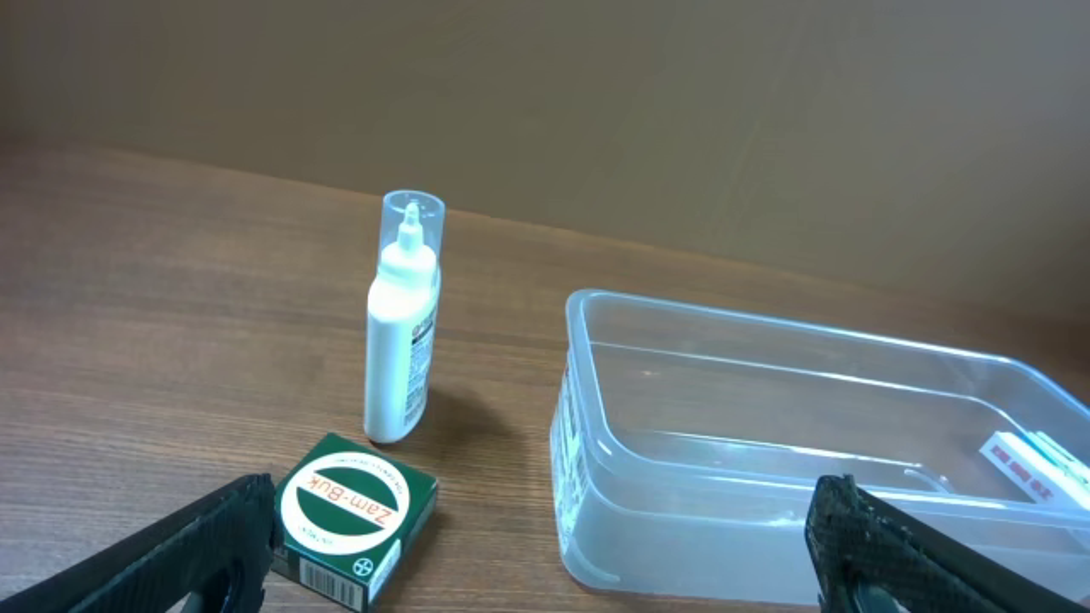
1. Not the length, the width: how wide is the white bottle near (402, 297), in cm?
3.4
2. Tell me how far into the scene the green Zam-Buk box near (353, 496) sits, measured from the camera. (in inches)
9.9
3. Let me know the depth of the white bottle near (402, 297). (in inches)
10.5
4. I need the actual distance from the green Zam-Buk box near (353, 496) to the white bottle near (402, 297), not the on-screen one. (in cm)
9.5
